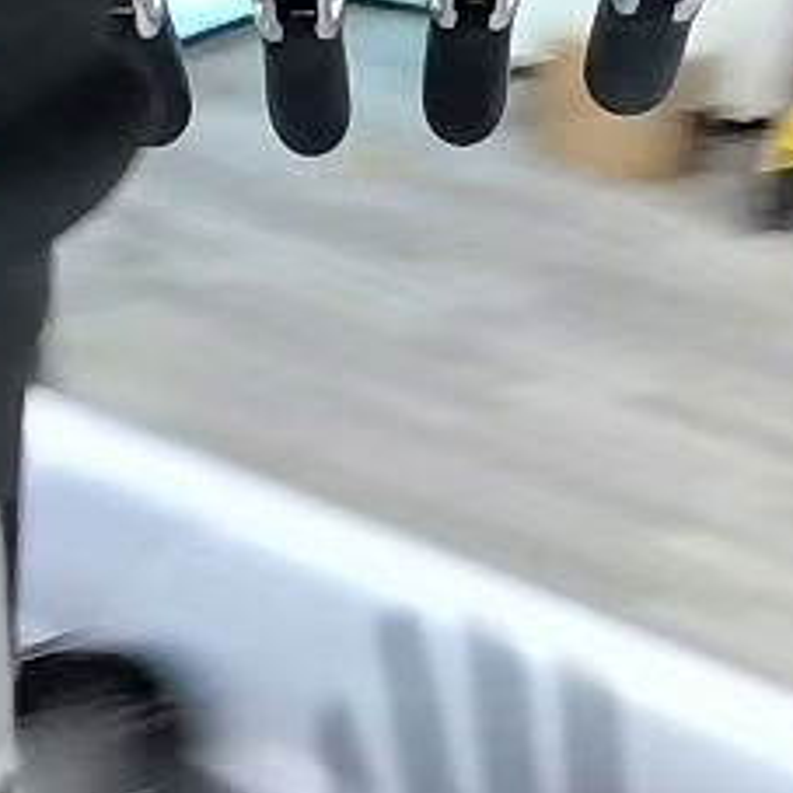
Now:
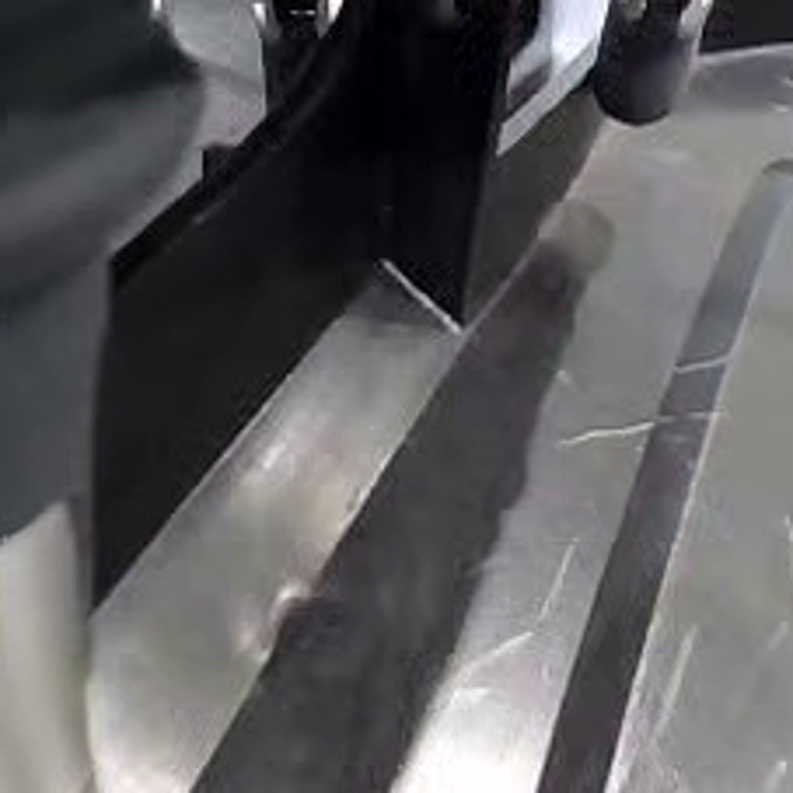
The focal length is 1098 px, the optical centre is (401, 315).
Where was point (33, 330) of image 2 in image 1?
on the gripper
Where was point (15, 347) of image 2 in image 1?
on the gripper
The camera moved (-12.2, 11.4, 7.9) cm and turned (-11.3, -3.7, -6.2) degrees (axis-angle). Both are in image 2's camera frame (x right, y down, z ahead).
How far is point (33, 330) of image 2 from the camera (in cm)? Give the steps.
In image 1: it moves with the camera, so can't triangulate
Depth by eye ≈ 6.7 cm
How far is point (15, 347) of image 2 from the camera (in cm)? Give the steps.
In image 1: it moves with the camera, so can't triangulate
Depth by eye ≈ 6.6 cm
